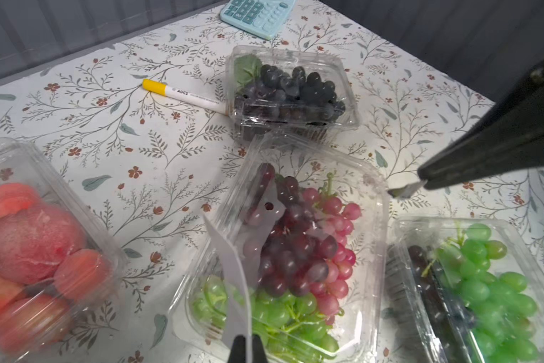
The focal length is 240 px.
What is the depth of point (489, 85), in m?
0.50
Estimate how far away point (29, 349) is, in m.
0.19
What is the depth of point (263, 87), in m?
0.31
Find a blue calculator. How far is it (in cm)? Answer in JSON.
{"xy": [258, 14], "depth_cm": 48.6}
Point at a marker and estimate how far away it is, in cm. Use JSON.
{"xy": [151, 86], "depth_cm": 36.2}
